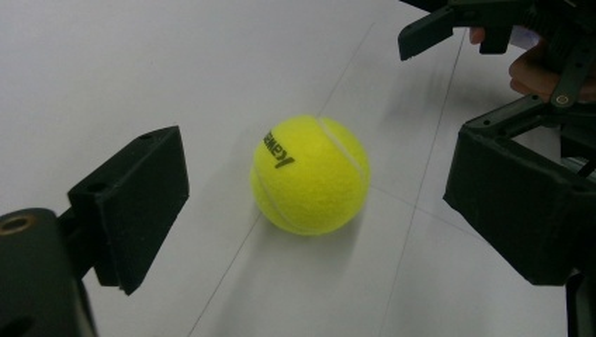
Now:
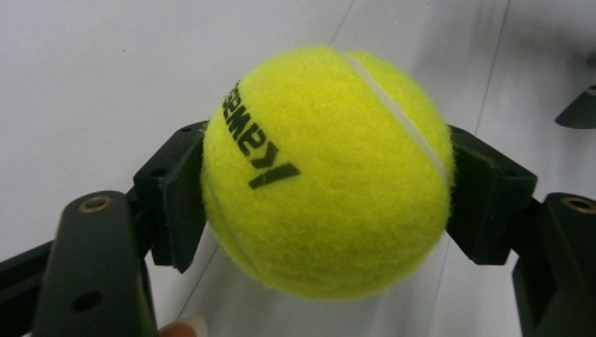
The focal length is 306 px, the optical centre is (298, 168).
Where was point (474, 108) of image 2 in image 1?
[427, 142]
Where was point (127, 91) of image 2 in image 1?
[200, 130]
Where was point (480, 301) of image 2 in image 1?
[432, 264]
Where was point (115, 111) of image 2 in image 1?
[194, 141]
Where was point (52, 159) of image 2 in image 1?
hidden
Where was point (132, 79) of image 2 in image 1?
[203, 123]
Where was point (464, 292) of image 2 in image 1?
[420, 258]
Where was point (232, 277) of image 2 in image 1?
[265, 239]
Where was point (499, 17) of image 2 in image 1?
[446, 83]
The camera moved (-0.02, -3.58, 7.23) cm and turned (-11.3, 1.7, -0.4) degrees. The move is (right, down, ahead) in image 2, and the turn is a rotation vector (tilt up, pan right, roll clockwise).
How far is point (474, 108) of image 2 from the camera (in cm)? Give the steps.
Match in image 1: (427, 142)
Lens distortion: small
With the camera's turn undone = (427, 142) rotated by (11.3, -1.7, 0.4) degrees = (421, 81)
Parallax in x = 421 − 474 = -53 px
Pixels from centre = 421 − 298 = 123 px
Depth = (focal length × move right − pixels from centre × move ahead) ÷ parallax = (306 × (-0.02) − 123 × 7.23) ÷ (-53) = (-6.12 − 889.29) ÷ (-53) = -895.41 ÷ (-53) = 16.9 cm
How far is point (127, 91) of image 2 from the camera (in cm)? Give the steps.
Match in image 1: (200, 130)
Lens distortion: small
With the camera's turn undone = (200, 130) rotated by (11.3, -1.7, 0.4) degrees = (186, 65)
Parallax in x = 186 − 127 = 59 px
Pixels from centre = 186 − 298 = -112 px
Depth = (focal length × move right − pixels from centre × move ahead) ÷ parallax = (306 × (-0.02) − (-112) × 7.23) ÷ 59 = (-6.12 − (-809.76)) ÷ 59 = 803.64 ÷ 59 = 13.6 cm
